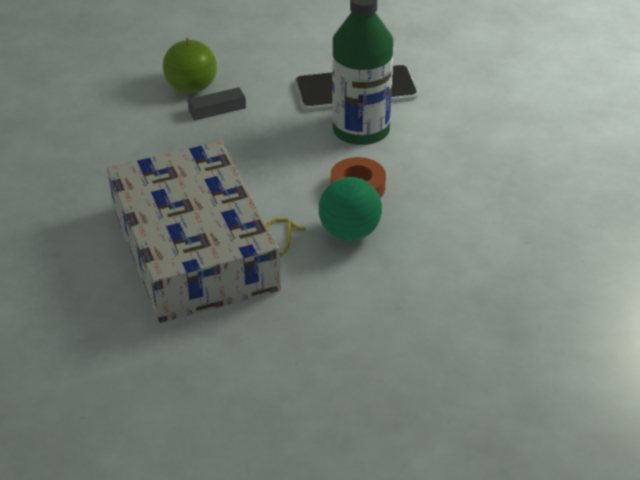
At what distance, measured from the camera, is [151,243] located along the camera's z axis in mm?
1201

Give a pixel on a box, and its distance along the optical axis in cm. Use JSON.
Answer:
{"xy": [193, 231], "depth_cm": 121.4}

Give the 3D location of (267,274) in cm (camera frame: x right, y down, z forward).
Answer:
(-5.2, 3.4, 121.1)

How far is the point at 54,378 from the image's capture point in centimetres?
114.7

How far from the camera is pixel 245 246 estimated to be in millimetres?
1197

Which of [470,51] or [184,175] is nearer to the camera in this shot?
[184,175]

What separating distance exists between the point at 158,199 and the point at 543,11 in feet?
2.136

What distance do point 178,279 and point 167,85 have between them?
407mm

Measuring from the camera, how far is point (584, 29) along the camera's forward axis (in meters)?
1.592

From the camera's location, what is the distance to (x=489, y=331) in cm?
118.8

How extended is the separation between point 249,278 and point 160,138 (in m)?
0.293

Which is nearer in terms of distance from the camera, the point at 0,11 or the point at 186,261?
the point at 186,261

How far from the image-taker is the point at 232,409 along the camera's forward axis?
1.117 metres

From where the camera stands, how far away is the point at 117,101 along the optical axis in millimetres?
1480

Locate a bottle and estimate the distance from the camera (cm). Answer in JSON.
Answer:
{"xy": [362, 76], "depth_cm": 134.8}

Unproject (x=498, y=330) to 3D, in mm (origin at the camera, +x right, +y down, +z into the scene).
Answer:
(174, 88, 1189)

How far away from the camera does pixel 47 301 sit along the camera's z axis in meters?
1.224

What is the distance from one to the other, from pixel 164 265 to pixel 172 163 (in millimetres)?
159

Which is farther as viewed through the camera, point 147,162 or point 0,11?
point 0,11
